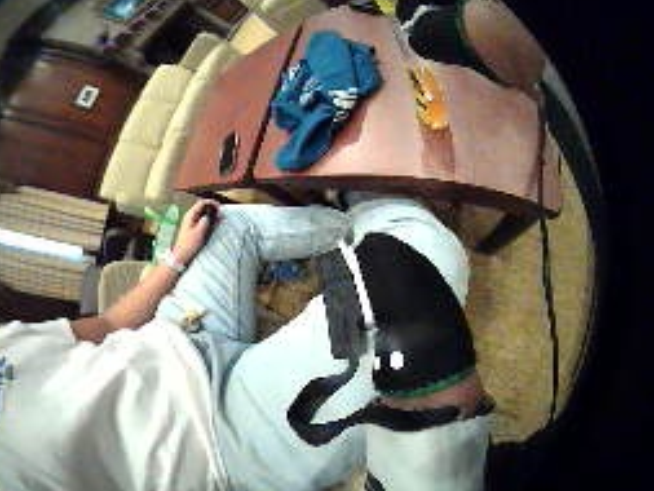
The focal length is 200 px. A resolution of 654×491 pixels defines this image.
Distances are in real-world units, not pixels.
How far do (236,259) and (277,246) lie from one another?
0.119m

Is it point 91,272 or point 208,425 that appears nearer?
point 208,425

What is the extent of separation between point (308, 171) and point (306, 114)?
12.2cm

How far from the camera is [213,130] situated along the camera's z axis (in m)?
0.673

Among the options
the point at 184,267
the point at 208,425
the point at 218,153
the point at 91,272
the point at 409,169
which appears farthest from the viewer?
the point at 91,272

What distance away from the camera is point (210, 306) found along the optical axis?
0.367 m

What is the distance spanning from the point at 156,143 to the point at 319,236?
1.801 m

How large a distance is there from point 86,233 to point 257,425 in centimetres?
360.5

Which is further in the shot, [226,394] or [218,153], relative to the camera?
[218,153]

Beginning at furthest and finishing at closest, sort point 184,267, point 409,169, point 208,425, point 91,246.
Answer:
point 91,246
point 184,267
point 409,169
point 208,425

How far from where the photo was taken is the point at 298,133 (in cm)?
36.4

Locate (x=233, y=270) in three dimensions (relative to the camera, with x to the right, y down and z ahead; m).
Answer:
(-0.213, 0.058, 0.429)

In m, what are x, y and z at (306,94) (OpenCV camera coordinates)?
(-0.021, -0.307, 0.351)

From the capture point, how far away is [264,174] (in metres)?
0.442

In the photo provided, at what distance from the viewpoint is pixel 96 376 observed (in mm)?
103

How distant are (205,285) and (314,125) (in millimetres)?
398

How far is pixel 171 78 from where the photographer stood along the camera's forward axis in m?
1.176

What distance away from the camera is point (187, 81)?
50.98 inches

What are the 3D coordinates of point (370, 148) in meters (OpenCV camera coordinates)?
(0.079, -0.157, 0.320)

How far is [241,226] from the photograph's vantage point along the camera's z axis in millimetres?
479

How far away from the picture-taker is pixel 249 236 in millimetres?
482

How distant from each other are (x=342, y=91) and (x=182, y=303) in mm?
547

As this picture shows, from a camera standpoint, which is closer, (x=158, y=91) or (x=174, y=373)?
(x=174, y=373)
